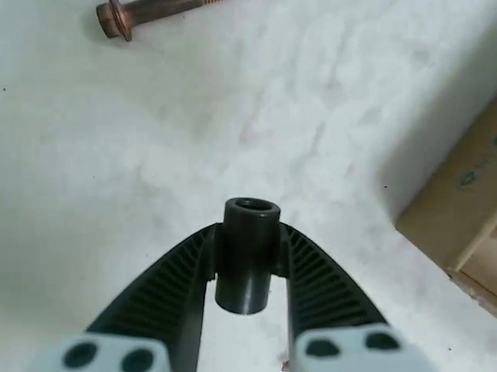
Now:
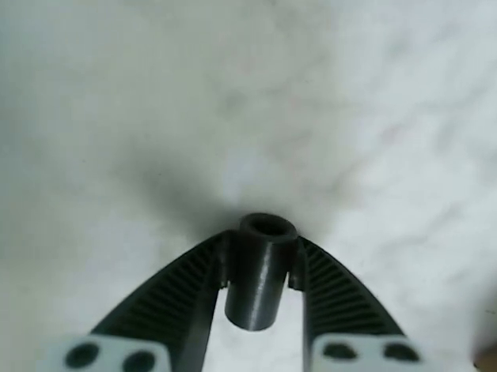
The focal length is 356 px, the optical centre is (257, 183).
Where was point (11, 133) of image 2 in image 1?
[51, 168]
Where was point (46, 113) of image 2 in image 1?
[67, 150]
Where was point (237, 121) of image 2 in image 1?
[168, 119]
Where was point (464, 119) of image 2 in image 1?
[290, 75]
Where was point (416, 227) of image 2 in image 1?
[296, 146]
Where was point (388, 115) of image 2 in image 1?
[248, 88]
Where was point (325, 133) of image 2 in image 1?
[218, 109]
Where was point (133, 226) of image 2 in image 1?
[132, 202]
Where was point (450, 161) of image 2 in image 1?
[295, 100]
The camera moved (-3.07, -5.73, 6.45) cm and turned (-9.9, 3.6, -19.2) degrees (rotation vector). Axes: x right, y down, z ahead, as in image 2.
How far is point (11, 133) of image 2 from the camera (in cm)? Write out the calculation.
Match in image 1: (51, 168)
Lens distortion: small
Without the rotation = (51, 168) rotated by (9.9, -3.6, 19.2) degrees = (40, 27)
Disparity in y = 27 - 133 = -106 px
Pixels from centre = 27 - 183 = -156 px
Depth = (focal length × move down - pixels from centre × move ahead) / disparity = (356 × (-5.73) - (-156) × 6.45) / (-106) = (-2039.88 - (-1006.2)) / (-106) = -1033.68 / (-106) = 9.8 cm
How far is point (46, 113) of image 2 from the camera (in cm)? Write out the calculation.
Match in image 1: (67, 150)
Lens distortion: small
Without the rotation = (67, 150) rotated by (9.9, -3.6, 19.2) degrees = (62, 14)
Disparity in y = 14 - 113 = -99 px
Pixels from centre = 14 - 183 = -169 px
Depth = (focal length × move down - pixels from centre × move ahead) / disparity = (356 × (-5.73) - (-169) × 6.45) / (-99) = (-2039.88 - (-1090.05)) / (-99) = -949.83 / (-99) = 9.6 cm
